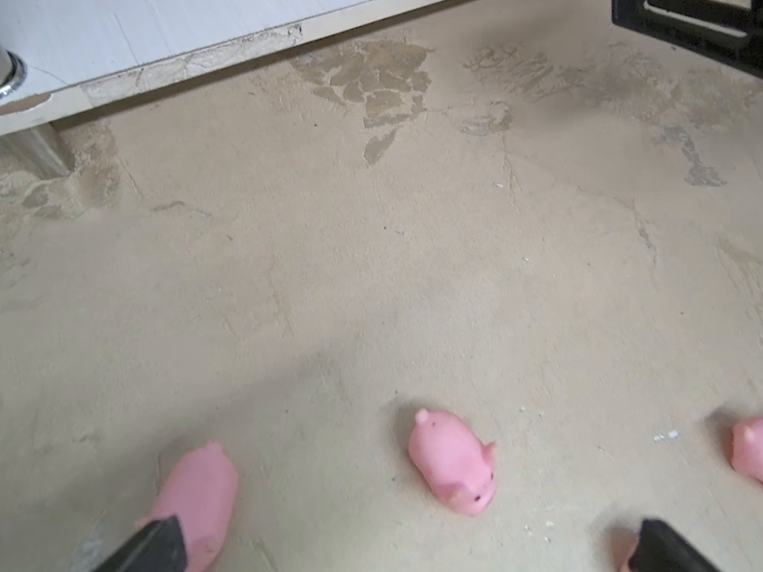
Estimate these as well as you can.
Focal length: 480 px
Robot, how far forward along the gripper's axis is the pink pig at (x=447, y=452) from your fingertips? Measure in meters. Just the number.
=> 0.089
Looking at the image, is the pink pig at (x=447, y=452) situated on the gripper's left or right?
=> right
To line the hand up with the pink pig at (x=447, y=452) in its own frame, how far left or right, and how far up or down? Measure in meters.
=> right 0.019, then down 0.096
